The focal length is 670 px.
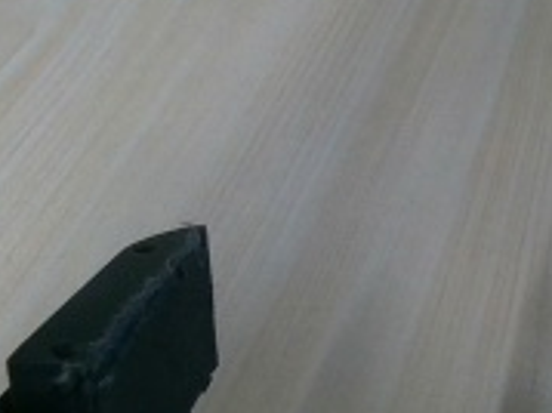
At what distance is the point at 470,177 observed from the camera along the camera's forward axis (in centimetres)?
15.7

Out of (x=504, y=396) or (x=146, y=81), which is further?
(x=146, y=81)

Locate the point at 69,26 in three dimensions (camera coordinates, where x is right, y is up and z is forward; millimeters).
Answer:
(-55, 49, 197)

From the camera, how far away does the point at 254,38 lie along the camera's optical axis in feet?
0.619

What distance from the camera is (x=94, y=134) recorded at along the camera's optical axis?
0.576 feet

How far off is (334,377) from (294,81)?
0.081m

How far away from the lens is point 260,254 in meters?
0.152

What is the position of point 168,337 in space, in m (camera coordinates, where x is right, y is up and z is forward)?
(-0.012, -0.016, 0.083)

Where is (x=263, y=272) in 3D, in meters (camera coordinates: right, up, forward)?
(-0.002, -0.015, 0.149)

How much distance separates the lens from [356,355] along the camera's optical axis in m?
0.136

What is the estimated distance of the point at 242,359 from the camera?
0.456ft

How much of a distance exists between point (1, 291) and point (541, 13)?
0.155m

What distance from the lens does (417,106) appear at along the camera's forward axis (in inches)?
6.69

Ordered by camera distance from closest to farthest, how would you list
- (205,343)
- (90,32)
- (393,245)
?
1. (205,343)
2. (393,245)
3. (90,32)

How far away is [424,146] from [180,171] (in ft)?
0.194

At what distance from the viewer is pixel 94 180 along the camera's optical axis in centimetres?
16.8

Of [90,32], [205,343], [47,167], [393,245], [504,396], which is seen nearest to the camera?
[205,343]

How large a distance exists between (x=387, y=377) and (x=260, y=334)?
28 millimetres

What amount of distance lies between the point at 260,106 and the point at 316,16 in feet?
0.118

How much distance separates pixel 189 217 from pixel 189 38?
58mm

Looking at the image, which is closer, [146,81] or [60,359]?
[60,359]

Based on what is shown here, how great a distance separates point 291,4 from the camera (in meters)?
0.195

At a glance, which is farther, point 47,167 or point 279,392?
point 47,167
